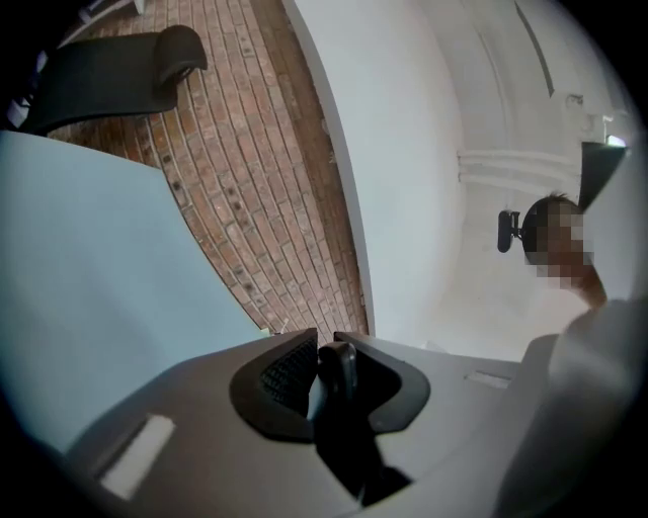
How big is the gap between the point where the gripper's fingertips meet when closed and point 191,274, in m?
0.493

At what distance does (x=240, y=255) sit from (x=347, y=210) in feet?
1.848

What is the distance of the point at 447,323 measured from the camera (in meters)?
1.645

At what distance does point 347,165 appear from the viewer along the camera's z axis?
57.4cm

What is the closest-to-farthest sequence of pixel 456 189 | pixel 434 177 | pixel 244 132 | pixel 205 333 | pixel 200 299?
pixel 205 333
pixel 200 299
pixel 244 132
pixel 434 177
pixel 456 189

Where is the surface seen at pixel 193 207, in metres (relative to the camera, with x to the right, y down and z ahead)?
(-0.482, -0.184, 0.456)

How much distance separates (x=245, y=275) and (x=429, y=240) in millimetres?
1253

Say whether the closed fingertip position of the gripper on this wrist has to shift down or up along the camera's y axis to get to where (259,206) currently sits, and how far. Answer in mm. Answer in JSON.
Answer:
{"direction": "up", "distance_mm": 258}

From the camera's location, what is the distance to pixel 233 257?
23.29 inches

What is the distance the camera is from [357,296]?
1.070 m

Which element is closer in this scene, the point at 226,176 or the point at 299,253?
the point at 226,176

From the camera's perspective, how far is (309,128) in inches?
21.57

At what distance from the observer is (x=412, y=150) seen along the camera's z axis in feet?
2.211

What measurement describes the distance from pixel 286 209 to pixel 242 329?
53.6 cm

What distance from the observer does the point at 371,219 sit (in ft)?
2.262

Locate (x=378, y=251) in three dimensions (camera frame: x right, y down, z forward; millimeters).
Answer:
(290, -31, 784)

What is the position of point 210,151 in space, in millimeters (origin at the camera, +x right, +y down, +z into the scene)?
(-412, -387, 415)

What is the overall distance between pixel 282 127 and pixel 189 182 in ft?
1.371

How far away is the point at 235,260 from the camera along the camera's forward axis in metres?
0.600

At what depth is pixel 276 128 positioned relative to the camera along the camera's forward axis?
0.494 m

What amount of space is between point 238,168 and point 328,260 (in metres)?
0.607

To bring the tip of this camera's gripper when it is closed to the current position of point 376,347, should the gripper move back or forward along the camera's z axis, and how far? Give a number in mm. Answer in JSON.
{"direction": "back", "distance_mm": 34}

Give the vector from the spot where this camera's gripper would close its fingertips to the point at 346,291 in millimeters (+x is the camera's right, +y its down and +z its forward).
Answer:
(147, 177, 884)

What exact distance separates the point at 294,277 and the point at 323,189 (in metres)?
0.456

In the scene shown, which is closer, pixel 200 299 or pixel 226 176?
pixel 200 299

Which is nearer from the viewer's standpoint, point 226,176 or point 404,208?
point 226,176

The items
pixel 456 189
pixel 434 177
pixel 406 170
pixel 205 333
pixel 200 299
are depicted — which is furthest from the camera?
pixel 456 189
